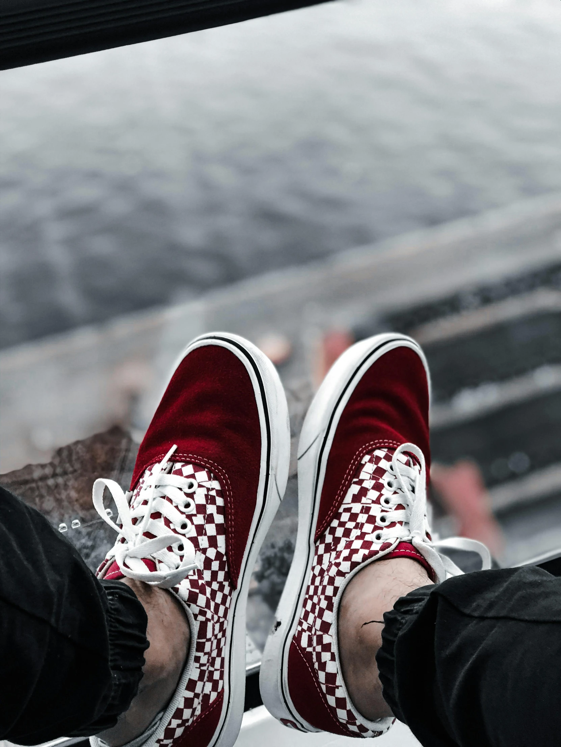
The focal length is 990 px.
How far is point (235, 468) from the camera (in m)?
0.696
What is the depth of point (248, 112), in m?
0.898
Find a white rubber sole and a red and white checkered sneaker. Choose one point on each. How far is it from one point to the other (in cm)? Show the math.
White rubber sole: at (310, 506), depth ≈ 69.9 cm
Red and white checkered sneaker: at (352, 522), depth ≈ 68.6 cm
Difference across the image ≈ 3.0 cm
Depth difference = 69.9 - 68.6 = 1.3 cm
Total distance = √(difference across the image² + depth difference²) = √(3.0² + 1.3²) = 3.3 cm
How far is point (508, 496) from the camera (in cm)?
75.1
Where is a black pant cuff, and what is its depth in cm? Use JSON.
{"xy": [121, 654], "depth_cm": 53.4}
